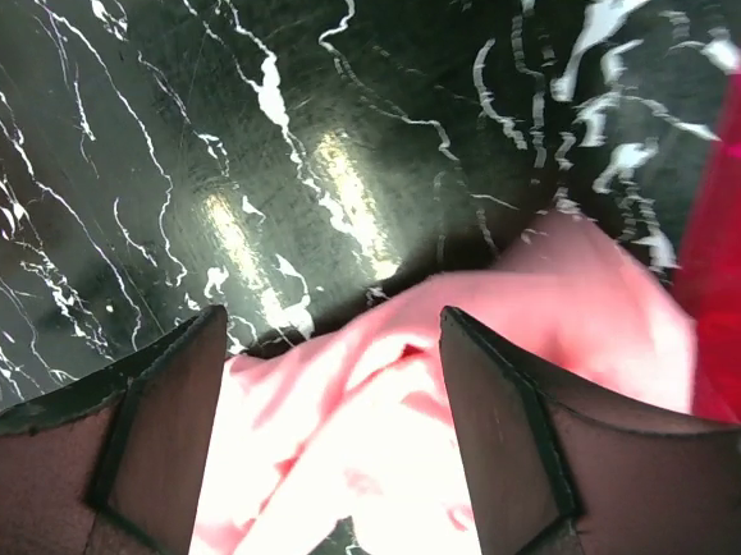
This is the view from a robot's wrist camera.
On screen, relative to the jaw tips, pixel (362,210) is higher.
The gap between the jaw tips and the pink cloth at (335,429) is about 4 inches.
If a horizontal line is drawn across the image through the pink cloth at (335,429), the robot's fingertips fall above it.
